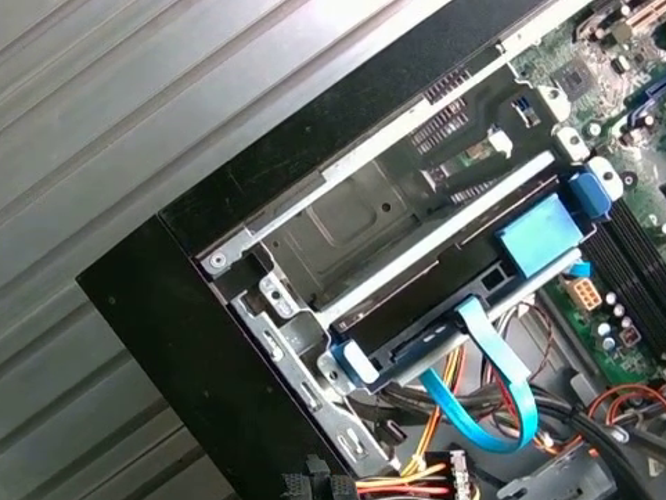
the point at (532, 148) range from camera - 22.7 centimetres
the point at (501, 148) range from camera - 25.2 centimetres
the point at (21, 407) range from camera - 33.8 centimetres
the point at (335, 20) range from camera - 36.5 centimetres
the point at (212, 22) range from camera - 35.7 centimetres
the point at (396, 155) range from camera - 36.0 centimetres
